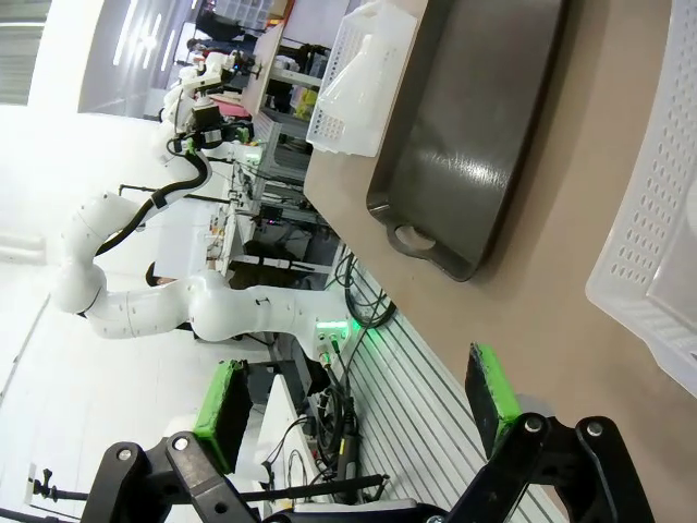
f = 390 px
Depth reading at the surface at x=609, y=466 in feet? Number only. 0.2
what is distance of the surface at x=100, y=133 to the camera
Answer in feet. Number only. 11.7
Which one is closer to the lens, the surface at x=39, y=426 or the surface at x=292, y=461, in this image? surface at x=292, y=461
I'm trying to tell which is farther from the camera, the surface at x=296, y=81 or the surface at x=249, y=351. surface at x=249, y=351
Guess how far the surface at x=197, y=145 is from the lens. Answer in feet. Number only. 2.2
